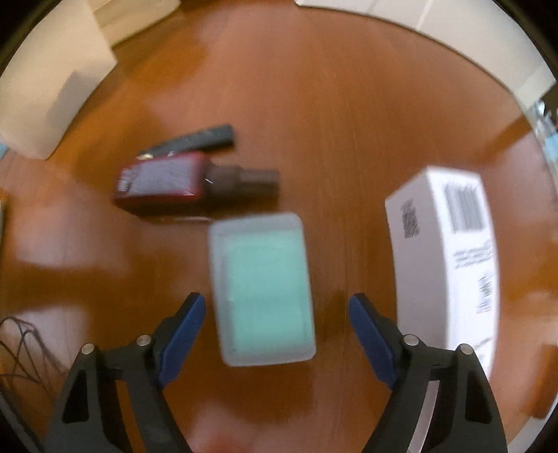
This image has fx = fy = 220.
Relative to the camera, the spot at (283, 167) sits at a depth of 13.8 cm.
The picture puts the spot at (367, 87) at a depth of 15.3 cm.
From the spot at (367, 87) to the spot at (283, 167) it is 12.7 cm.
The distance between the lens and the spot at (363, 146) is 14.1 cm.
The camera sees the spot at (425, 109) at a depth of 15.0 cm.
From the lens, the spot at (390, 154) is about 14.0 cm away.
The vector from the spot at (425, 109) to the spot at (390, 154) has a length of 9.4 cm.
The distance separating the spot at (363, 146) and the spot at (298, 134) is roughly 4.9 cm.
